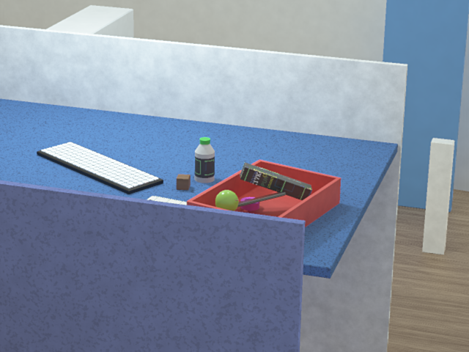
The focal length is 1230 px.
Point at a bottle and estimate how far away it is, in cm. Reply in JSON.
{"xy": [204, 161], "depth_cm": 351.7}
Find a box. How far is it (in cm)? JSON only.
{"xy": [275, 182], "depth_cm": 331.8}
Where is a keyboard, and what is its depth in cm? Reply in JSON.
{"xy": [100, 168], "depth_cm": 359.1}
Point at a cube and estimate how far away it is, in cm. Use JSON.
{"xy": [183, 182], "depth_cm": 347.6}
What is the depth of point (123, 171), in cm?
356.5
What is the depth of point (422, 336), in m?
4.499
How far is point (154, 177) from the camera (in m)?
3.525
